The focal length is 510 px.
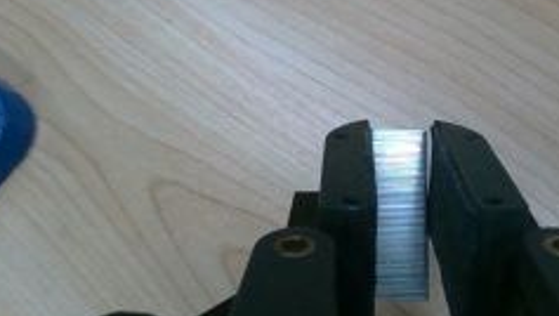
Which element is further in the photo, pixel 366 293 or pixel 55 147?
pixel 55 147

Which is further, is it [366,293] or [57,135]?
[57,135]

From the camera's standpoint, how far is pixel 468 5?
143 mm

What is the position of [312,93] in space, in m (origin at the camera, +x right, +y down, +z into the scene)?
(0.010, -0.018, 0.145)

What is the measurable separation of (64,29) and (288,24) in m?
0.070

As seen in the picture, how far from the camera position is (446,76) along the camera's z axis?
13.8 centimetres

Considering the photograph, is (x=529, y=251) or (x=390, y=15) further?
(x=390, y=15)

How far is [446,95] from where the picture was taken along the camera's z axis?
0.450ft

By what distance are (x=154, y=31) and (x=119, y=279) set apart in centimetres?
7.2

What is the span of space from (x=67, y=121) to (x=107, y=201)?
0.093 ft

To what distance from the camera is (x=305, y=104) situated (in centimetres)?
14.5

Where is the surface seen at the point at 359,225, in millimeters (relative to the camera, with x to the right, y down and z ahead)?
(12, 10, 75)

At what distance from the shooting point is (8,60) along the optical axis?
16.8cm

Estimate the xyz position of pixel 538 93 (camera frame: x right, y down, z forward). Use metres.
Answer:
(0.071, -0.018, 0.132)

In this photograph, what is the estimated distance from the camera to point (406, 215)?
97mm

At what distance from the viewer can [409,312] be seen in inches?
4.91

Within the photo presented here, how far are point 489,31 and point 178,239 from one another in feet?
0.341

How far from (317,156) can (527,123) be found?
5.8 cm

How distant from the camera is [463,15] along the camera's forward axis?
14.2 cm

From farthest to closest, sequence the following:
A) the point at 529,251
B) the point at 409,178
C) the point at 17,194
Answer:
the point at 17,194 → the point at 409,178 → the point at 529,251

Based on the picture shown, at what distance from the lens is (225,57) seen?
0.505 feet

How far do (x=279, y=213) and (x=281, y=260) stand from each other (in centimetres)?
6.9

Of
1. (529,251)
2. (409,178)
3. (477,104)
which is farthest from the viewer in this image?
(477,104)
